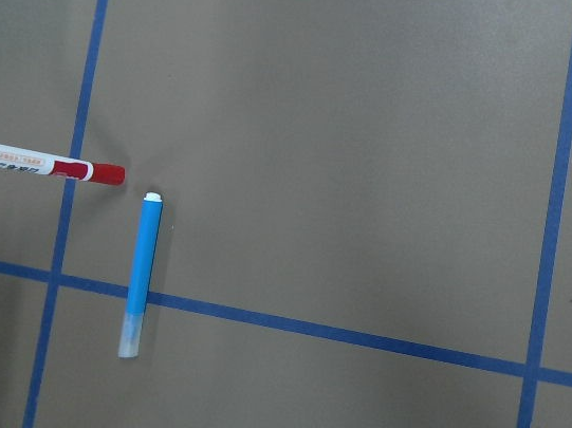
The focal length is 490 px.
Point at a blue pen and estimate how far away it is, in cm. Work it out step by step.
Pixel: (129, 343)
Edges: (127, 357), (154, 192)
Size in pixels = √((154 − 127)² + (357 − 192)²) = 167 px
Physical size ≈ 13.6 cm
Depth = focal length × physical size / size in pixels = 490 × 13.6 / 167 = 39.9 cm
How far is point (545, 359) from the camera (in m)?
0.362
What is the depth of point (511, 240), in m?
0.371
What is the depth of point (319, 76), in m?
0.401
